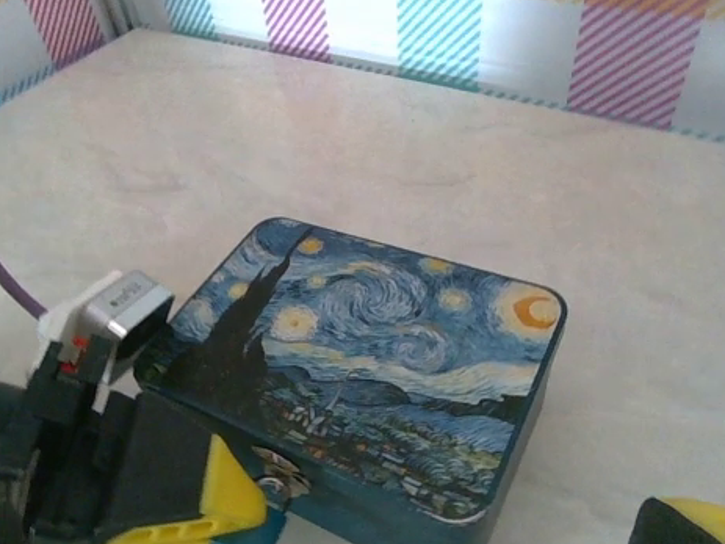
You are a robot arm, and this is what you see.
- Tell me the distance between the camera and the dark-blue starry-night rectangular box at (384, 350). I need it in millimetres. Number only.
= 277
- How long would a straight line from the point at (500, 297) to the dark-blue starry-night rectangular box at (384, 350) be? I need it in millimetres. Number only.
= 62
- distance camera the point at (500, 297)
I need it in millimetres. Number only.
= 296
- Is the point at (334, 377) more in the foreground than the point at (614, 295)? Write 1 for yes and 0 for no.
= 1
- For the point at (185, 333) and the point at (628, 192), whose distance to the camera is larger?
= point at (628, 192)
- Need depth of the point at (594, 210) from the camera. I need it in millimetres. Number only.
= 453
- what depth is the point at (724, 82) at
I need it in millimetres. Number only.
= 496
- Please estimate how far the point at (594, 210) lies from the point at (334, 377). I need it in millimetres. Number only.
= 271
